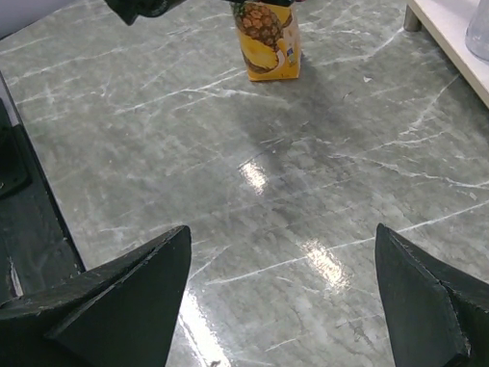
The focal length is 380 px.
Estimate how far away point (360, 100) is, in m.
0.485
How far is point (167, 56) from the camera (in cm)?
57.4
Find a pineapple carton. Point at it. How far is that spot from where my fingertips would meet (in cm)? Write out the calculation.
Where the fingertips would meet: pixel (280, 235), depth ~ 14.9 cm
Pineapple carton: pixel (266, 28), depth ~ 43.1 cm
Forward = object depth - fingertip depth = 43.1 - 14.9 = 28.2 cm
Right of the fingertips ~ -2.7 cm
Down from the fingertips ~ -20.0 cm
Straight-line distance = sqrt(forward**2 + right**2 + down**2) = sqrt(28.2**2 + (-2.7)**2 + (-20.0)**2) = 34.7 cm
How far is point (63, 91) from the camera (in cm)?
57.1
